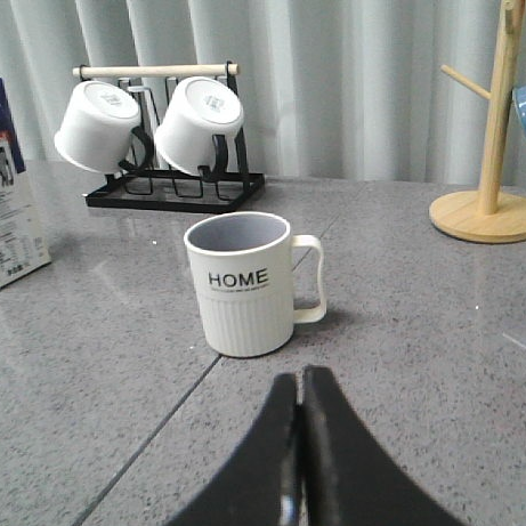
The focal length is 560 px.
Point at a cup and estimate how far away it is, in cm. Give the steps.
Location: (252, 324)
Opposite edges: (246, 213), (275, 349)
Apparent size = sqrt((275 - 246)**2 + (349 - 213)**2) = 139 px
Real size ~ 11.5 cm
Depth = focal length * real size / apparent size = 560 * 11.5 / 139 = 46.3 cm
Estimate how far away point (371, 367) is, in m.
0.429
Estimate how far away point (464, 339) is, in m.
0.453
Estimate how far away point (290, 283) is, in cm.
44.8
